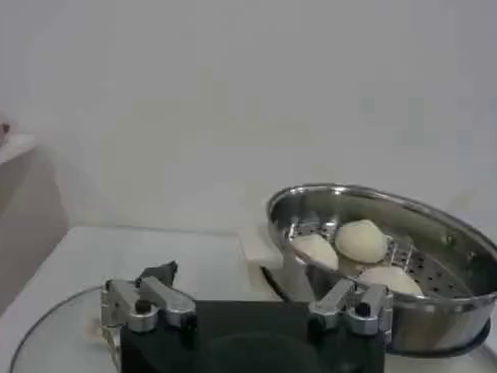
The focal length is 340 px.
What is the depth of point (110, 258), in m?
0.685
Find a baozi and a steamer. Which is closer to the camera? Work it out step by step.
Baozi: at (361, 240), depth ~ 48.3 cm
Steamer: at (452, 303), depth ~ 30.6 cm
Comparison: 30.6 < 48.3
Answer: steamer
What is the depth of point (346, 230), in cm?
50.2
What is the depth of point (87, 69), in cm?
65.6
